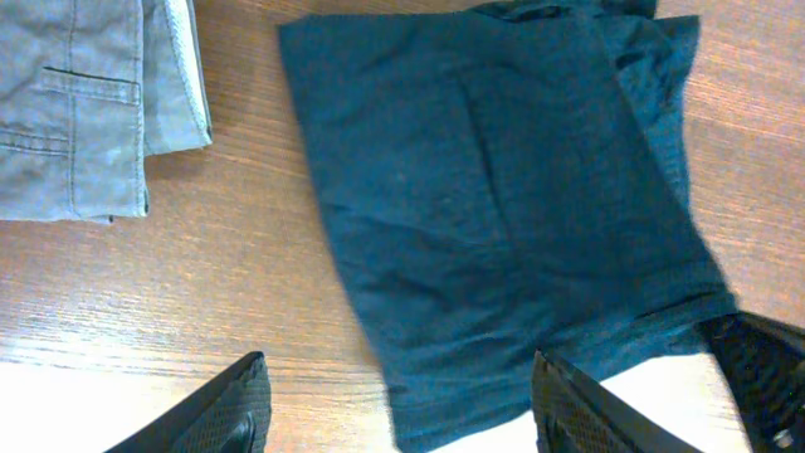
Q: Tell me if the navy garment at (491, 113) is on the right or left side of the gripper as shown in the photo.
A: right
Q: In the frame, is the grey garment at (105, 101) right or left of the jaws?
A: left
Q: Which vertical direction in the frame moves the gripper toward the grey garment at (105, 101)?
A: up
